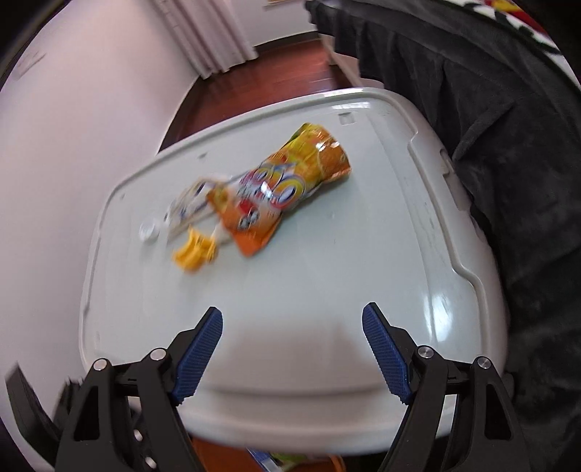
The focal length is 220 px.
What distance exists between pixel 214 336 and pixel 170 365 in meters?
0.033

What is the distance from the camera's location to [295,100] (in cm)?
29.3

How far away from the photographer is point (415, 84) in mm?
206

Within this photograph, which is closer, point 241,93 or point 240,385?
point 240,385

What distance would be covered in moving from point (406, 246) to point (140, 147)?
3.690ft

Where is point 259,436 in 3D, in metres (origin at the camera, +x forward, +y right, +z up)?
(0.152, -0.031, -0.169)

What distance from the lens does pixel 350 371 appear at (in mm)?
161

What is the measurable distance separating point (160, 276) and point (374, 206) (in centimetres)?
26.9

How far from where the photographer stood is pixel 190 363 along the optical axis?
0.072 meters

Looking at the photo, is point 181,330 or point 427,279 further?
point 181,330

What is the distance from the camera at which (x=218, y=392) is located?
18.2 centimetres

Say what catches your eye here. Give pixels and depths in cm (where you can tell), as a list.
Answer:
- crumpled yellow wrapper (194, 250): 21.8 cm
- white bottle cap (149, 230): 28.6 cm
- dark cover (490, 109)
- white lid (308, 283): 20.0 cm
- orange snack bag (283, 192): 20.7 cm

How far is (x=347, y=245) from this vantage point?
202 millimetres

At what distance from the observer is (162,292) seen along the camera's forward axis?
9.65 inches

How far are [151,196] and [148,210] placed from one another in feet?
0.098

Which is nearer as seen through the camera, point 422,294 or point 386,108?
point 422,294

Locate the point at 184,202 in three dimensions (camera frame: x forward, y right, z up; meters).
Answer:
(0.253, -0.135, 0.062)

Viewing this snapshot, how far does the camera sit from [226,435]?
159mm
